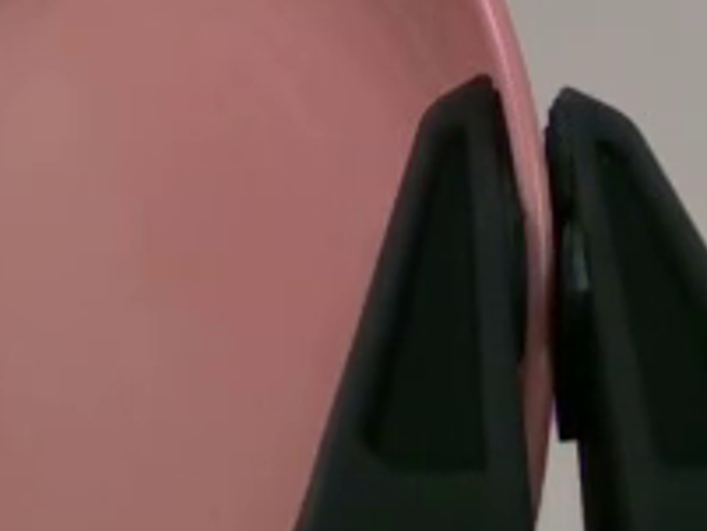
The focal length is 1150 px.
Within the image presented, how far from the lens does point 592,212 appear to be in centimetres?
10.1

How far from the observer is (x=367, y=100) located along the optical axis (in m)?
0.142

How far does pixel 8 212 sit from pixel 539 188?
3.99 inches

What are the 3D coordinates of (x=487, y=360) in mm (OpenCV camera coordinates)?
(10, 7, 89)

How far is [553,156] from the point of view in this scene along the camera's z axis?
0.363 ft

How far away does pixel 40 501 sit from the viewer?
6.67 inches

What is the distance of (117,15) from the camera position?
170mm

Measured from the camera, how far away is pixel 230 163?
0.157 meters

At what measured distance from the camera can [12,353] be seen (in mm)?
176

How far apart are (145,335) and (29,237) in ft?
0.092

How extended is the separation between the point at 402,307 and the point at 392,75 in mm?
52

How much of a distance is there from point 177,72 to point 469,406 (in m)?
0.093

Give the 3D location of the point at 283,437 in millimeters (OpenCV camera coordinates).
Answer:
(-9, 21, 147)

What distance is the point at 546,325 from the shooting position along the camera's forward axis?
10.5 centimetres

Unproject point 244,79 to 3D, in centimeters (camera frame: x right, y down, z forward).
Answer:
(-1.5, -2.5, 15.6)

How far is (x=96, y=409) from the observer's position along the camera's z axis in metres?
0.166

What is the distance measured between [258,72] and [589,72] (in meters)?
0.427
